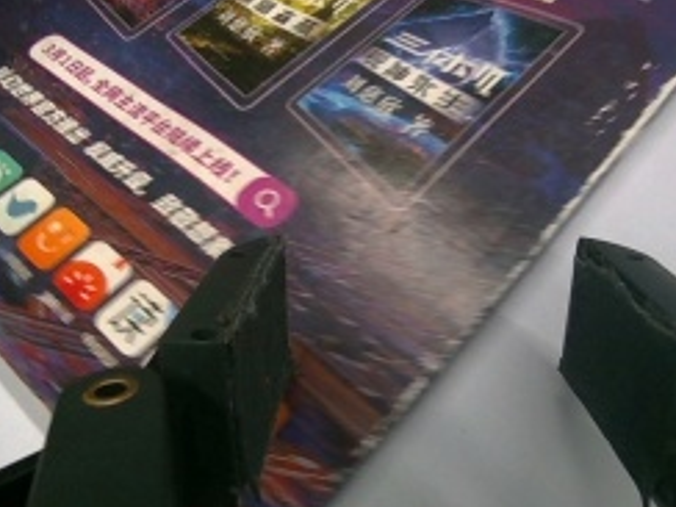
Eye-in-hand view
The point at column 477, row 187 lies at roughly 128 millimeters from the camera.
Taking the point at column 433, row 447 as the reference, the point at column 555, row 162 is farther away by 25 millimeters.
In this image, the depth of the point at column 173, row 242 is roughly 132 millimeters.
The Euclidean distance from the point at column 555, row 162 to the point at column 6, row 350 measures 121 millimeters.
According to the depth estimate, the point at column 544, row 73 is 142 millimeters from the camera.
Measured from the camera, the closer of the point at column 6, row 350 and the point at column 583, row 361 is the point at column 583, row 361.
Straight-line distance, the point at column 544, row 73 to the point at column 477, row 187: 37 millimeters.
